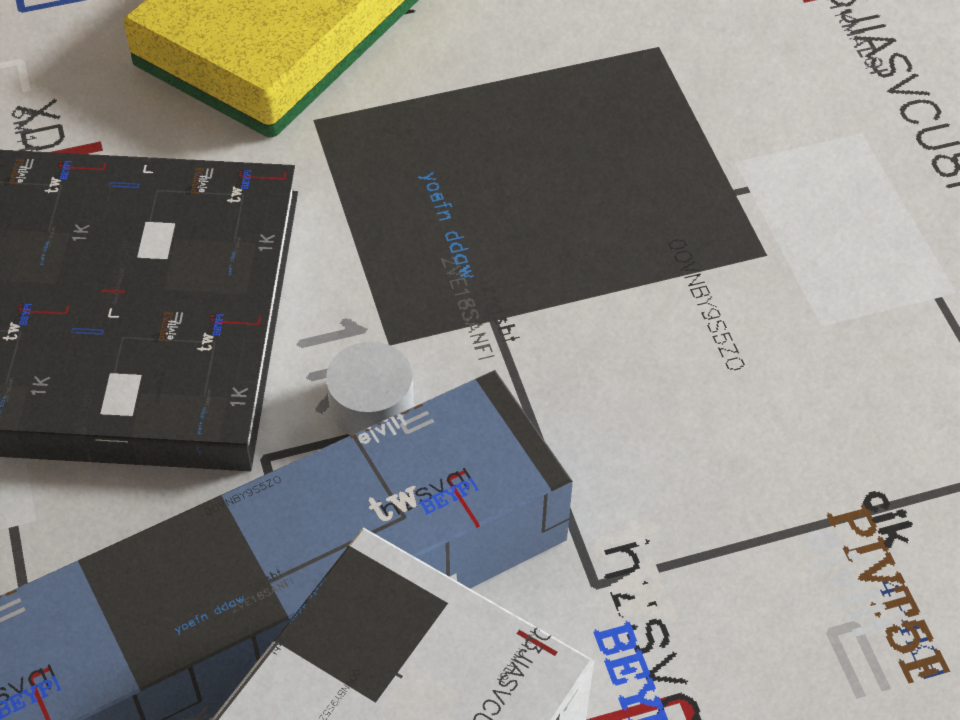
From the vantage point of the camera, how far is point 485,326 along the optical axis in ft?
1.912

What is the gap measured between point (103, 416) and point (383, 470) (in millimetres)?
101

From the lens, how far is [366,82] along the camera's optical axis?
25.65 inches

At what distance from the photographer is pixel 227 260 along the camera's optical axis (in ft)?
1.902

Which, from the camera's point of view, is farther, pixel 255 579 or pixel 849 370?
pixel 849 370

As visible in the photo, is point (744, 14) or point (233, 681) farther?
point (744, 14)

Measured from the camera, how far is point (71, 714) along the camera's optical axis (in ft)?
1.503

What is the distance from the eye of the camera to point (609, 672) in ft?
1.663

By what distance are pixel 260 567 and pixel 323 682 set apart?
2.74 inches

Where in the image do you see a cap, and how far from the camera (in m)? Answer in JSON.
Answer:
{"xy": [368, 385], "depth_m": 0.548}

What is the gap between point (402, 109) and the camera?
643 millimetres

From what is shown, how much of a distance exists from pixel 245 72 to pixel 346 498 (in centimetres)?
19.6

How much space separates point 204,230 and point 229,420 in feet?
0.266

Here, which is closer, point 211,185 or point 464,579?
point 464,579

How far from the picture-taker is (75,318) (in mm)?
565

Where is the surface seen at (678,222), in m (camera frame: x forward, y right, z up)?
(0.611, 0.072, 0.050)

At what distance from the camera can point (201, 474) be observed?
547 mm

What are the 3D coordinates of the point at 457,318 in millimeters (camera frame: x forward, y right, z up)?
(585, -8, 14)
